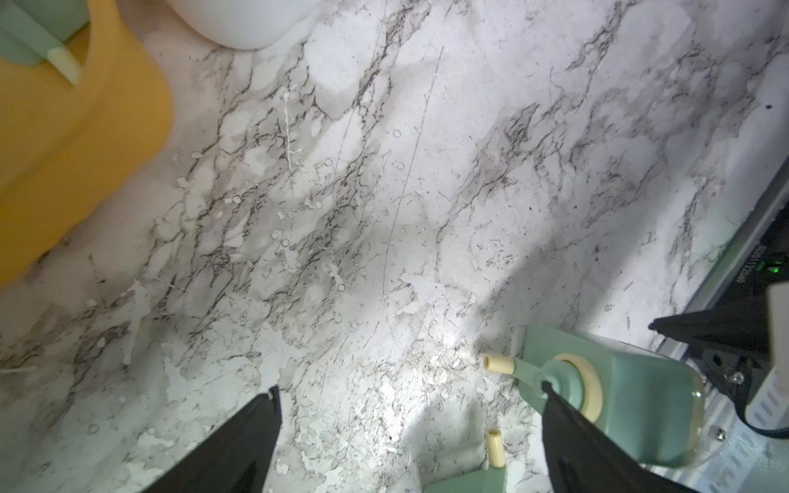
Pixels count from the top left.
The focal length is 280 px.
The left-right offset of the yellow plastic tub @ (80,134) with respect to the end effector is 5.5 inches left.
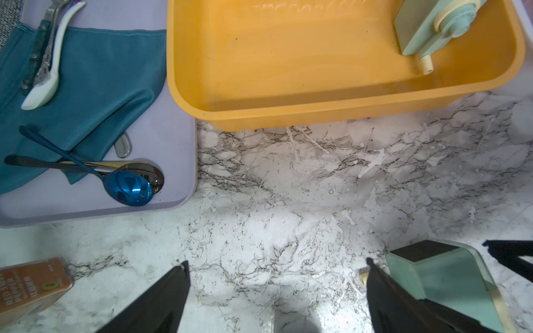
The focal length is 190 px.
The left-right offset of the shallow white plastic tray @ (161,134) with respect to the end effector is 5.8 inches left.
